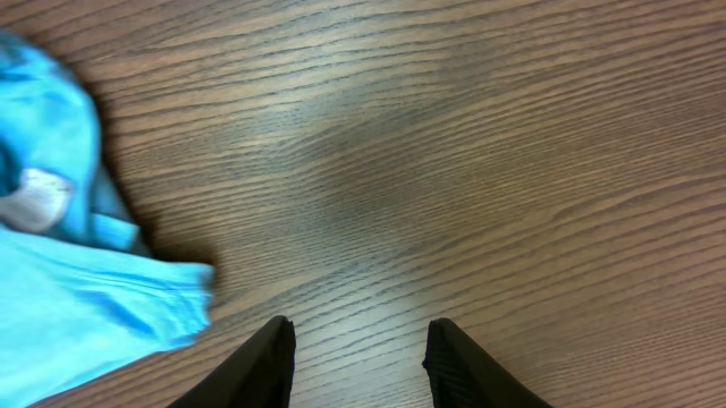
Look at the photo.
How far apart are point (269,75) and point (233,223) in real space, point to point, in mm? ~98 millimeters.
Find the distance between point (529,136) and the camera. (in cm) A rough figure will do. ~24 centimeters.
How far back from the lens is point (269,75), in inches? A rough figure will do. ~9 inches.
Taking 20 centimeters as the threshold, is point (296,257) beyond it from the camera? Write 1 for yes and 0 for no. 1
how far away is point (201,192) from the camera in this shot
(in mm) ~237 millimeters.
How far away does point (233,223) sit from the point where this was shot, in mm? ~243 millimeters.
